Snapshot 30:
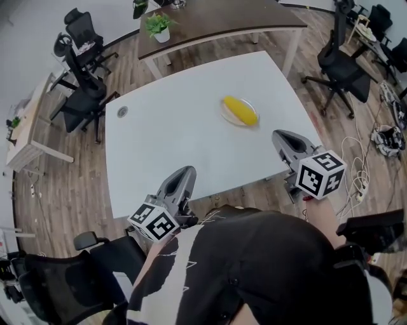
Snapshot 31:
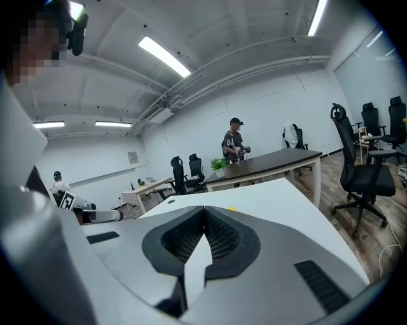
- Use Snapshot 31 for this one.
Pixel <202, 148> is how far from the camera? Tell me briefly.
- About 3.31m from the camera.
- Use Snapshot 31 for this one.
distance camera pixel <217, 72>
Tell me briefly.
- Approximately 2.43m.
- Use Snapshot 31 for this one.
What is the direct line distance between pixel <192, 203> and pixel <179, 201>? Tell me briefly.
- roughly 0.13m
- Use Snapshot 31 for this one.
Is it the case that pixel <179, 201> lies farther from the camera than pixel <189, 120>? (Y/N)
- N
